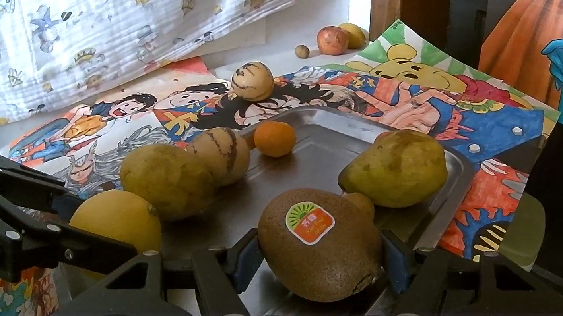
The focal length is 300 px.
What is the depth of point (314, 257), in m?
0.114
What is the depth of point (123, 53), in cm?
35.6
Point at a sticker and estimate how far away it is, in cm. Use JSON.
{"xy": [308, 221], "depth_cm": 12.2}
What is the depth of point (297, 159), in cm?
26.0
